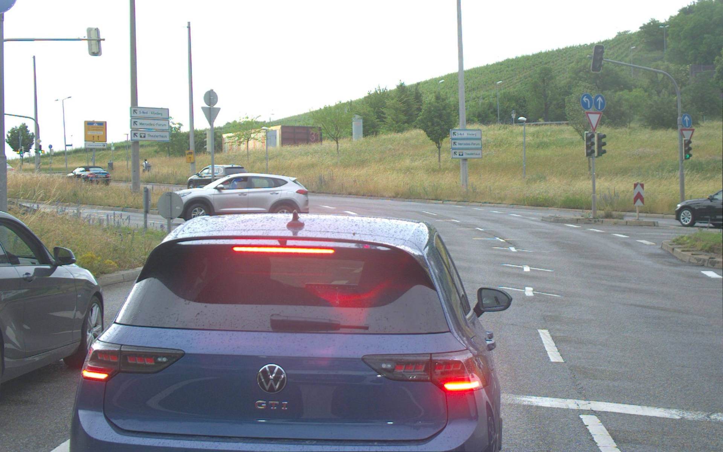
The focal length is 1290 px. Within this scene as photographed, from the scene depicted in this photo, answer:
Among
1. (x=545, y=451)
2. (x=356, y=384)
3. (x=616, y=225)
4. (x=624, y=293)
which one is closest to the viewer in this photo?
(x=356, y=384)

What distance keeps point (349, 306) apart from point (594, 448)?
13.3 feet

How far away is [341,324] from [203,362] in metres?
0.54

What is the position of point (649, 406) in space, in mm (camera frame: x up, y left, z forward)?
(-1443, -2289, 10153)

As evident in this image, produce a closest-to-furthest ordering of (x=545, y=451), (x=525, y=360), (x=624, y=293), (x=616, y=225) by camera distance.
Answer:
(x=545, y=451)
(x=525, y=360)
(x=624, y=293)
(x=616, y=225)

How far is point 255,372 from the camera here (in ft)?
15.5

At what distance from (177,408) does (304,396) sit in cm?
48

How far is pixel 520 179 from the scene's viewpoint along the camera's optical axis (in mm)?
76373

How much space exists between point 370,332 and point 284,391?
40 centimetres

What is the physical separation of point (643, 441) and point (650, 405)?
1779mm

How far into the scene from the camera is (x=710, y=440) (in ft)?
28.4

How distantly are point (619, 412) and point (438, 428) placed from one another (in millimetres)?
5320

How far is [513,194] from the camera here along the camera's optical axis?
62440mm

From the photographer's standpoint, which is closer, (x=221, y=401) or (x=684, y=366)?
(x=221, y=401)

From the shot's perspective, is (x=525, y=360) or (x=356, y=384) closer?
(x=356, y=384)

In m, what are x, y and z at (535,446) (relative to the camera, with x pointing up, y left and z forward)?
(-1.42, -1.12, 8.23)

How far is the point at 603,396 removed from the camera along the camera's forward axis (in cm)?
1047

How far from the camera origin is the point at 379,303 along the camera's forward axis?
4.82 m

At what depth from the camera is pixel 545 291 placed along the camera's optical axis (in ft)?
67.4

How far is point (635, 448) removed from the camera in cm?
818

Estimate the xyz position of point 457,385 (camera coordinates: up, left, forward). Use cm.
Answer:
(-62, -37, 488)

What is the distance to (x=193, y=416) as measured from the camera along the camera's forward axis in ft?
15.6

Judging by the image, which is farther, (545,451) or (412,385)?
(545,451)
